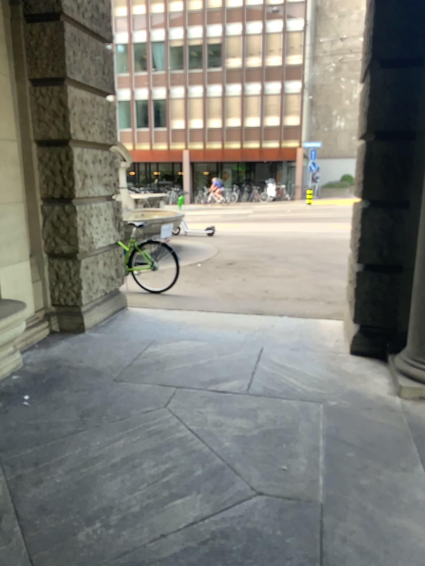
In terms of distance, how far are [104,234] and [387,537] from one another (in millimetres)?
3727

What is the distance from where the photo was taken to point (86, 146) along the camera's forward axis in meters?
4.33

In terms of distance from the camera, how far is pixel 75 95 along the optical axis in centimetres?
417

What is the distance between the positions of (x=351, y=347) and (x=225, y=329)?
1.24 m

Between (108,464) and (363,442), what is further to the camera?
(363,442)

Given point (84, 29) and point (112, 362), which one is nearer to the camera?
point (112, 362)

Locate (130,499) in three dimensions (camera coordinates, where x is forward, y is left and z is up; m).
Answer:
(2.12, 0.37, -1.03)

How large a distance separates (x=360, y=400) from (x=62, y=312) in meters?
2.86

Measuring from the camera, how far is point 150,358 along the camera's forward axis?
3.80m

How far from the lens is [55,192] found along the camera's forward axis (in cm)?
427

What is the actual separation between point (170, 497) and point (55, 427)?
94 cm

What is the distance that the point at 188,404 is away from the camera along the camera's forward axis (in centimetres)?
303

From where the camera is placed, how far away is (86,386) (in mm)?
3252

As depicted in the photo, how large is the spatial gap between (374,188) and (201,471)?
2.52 meters

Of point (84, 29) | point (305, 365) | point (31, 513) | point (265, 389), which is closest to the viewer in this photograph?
point (31, 513)

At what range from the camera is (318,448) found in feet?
8.27

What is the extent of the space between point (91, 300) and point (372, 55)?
329cm

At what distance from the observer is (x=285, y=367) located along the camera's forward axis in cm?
362

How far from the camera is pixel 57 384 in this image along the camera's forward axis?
3.28 meters

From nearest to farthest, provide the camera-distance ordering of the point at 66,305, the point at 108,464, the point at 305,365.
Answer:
the point at 108,464 → the point at 305,365 → the point at 66,305

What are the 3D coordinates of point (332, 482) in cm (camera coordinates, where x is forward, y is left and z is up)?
(225, -59, -100)

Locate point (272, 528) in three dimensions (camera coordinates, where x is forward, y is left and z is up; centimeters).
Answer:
(195, -26, -106)
